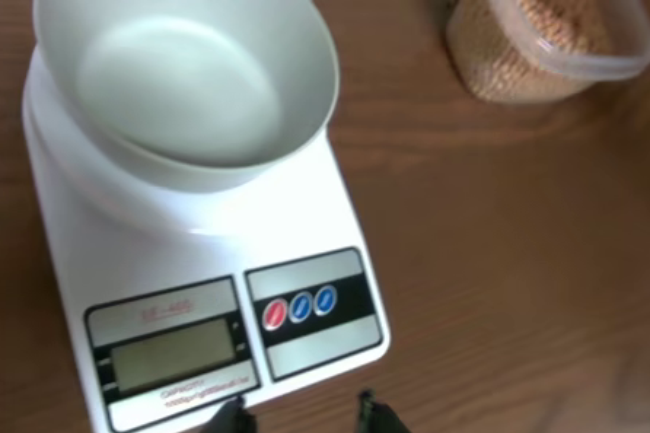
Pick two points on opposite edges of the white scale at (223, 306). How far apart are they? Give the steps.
Real span ~ 15.1 cm
Edge pixels: (53, 258), (341, 183)
Apparent span = sqrt((341 - 53)**2 + (258 - 183)**2) = 298 px
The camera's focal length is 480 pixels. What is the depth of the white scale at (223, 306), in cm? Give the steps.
Depth = focal length * real span / apparent span = 480 * 15.1 / 298 = 24.3 cm
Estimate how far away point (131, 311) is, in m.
0.208
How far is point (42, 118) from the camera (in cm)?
20.5
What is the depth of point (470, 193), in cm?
34.4
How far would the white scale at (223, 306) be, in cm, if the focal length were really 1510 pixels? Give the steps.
Depth = focal length * real span / apparent span = 1510 * 15.1 / 298 = 76.5 cm
